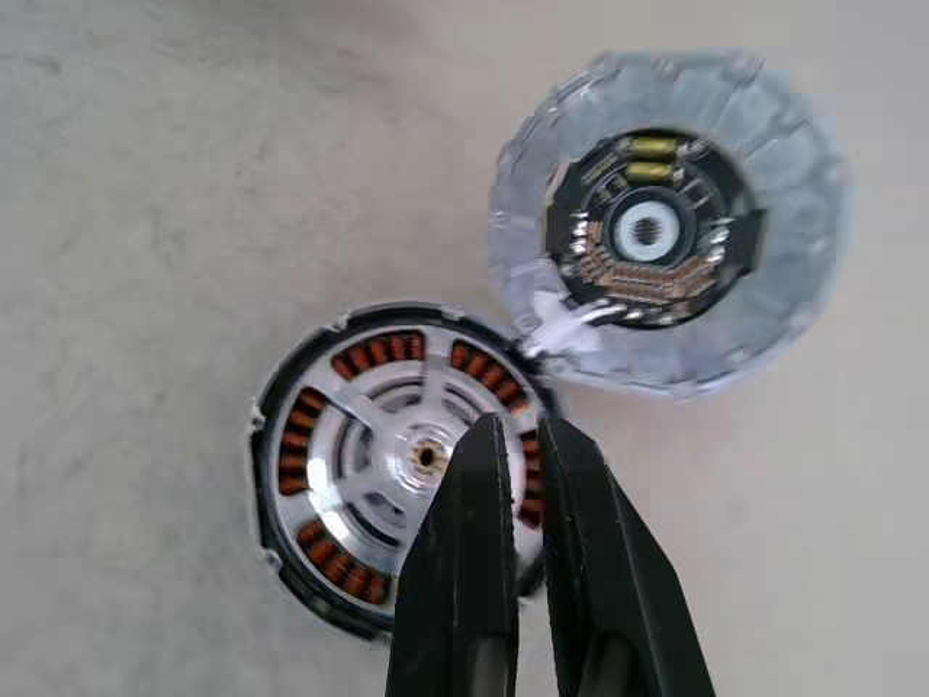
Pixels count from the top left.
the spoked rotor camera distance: 12.5 cm.
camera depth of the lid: 12.5 cm.
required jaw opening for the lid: 7.3 cm.
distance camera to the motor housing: 11.7 cm.
